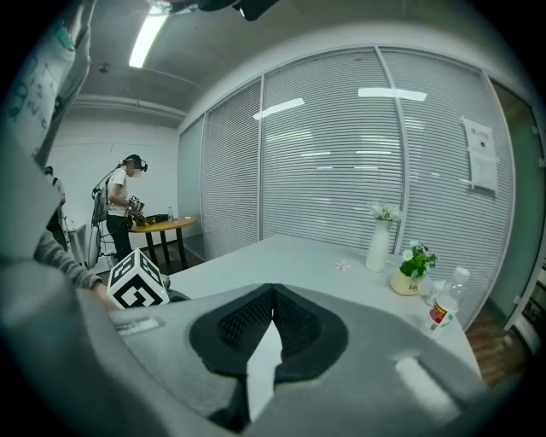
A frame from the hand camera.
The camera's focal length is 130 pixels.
Depth estimate for pixel (x=264, y=132), please.
Maybe 106.3 cm.
Pixel (x=305, y=201) and pixel (x=346, y=220): which is further from the camera?
The more distant is pixel (x=305, y=201).
Quick one: depth of pixel (x=298, y=195)?
Close to 99.0 cm.
Quick one: pixel (x=206, y=294) or pixel (x=266, y=200), which is farther out from the camera?
Pixel (x=266, y=200), by depth.
